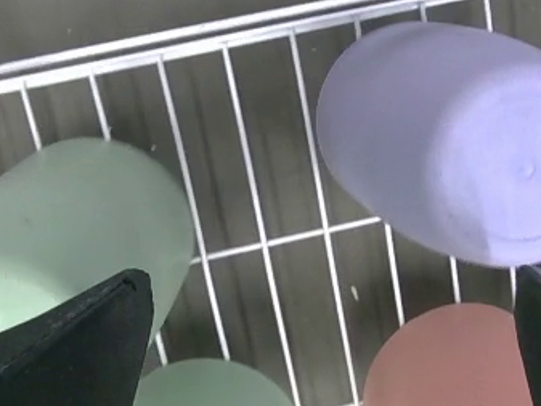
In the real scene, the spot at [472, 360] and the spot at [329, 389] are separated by 11.4 cm, point to point.
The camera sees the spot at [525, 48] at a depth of 15.8 cm.
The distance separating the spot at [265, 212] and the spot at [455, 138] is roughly 16.7 cm.
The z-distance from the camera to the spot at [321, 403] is 33.2 cm.
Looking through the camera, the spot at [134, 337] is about 14.1 cm away.
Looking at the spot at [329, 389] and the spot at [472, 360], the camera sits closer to the spot at [472, 360].
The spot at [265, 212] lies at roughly 30.6 cm from the camera.
